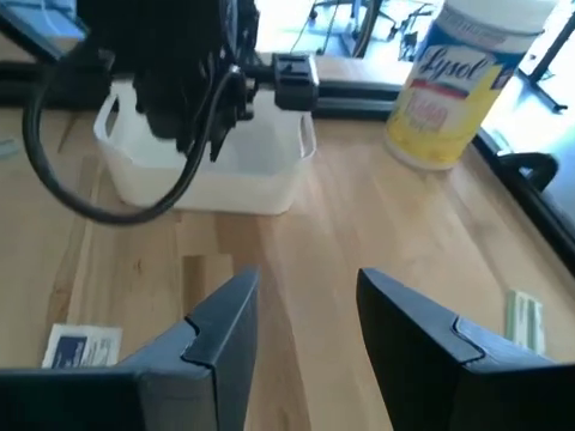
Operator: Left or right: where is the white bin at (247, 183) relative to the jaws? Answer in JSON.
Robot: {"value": "left"}
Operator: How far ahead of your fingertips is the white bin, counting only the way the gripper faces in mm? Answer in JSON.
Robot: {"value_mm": 265}
